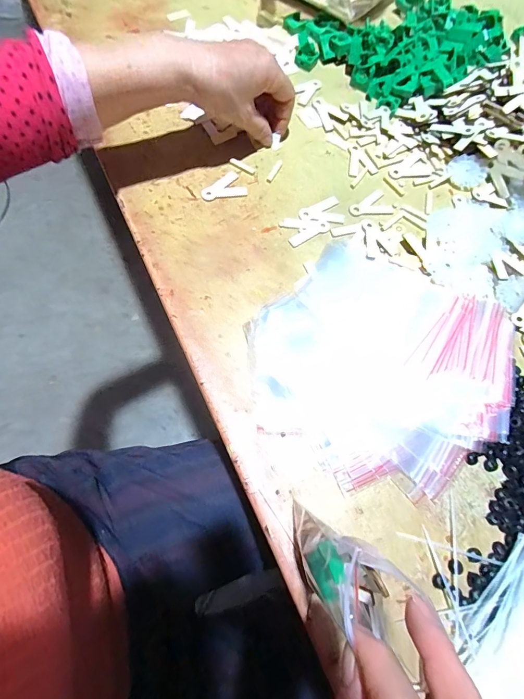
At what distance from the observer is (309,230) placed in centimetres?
37.3

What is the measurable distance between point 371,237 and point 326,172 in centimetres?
9.3

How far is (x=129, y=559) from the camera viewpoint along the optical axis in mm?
349

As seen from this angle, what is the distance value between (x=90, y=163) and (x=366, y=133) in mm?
1046

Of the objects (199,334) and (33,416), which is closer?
(199,334)

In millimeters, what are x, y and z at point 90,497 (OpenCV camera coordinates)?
(-169, 145, 364)

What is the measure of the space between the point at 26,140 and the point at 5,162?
1.02 inches

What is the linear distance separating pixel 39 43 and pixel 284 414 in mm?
325

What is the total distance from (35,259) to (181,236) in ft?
3.259

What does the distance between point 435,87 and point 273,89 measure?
20.3 cm

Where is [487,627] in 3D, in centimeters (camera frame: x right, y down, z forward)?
(15.5, 19.1, 25.4)

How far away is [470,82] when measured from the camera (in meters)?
0.413

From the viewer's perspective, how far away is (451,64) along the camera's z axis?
419mm

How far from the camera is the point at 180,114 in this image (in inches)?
16.37

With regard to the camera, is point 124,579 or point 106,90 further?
point 124,579

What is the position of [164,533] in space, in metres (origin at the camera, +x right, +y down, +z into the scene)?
(-0.095, 0.179, 0.360)

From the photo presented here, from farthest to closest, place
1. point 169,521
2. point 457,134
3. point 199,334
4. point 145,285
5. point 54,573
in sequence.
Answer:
1. point 145,285
2. point 457,134
3. point 169,521
4. point 199,334
5. point 54,573

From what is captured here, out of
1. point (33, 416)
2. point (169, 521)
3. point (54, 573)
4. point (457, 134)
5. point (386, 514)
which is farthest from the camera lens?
point (33, 416)

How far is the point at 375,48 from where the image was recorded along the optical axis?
43.2 cm

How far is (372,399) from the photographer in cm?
30.9

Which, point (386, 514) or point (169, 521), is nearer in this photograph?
point (386, 514)

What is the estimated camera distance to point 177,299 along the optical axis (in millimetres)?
338

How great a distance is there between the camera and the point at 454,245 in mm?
367
